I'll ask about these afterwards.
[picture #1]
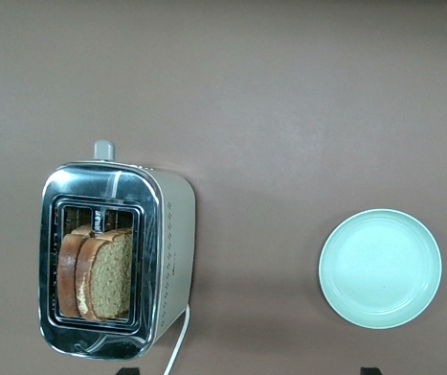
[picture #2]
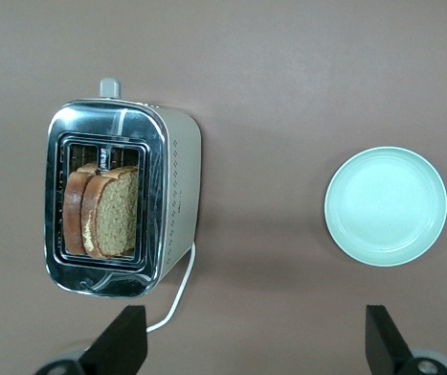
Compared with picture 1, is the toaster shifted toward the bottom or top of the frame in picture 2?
top
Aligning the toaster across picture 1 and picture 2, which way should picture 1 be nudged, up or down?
up
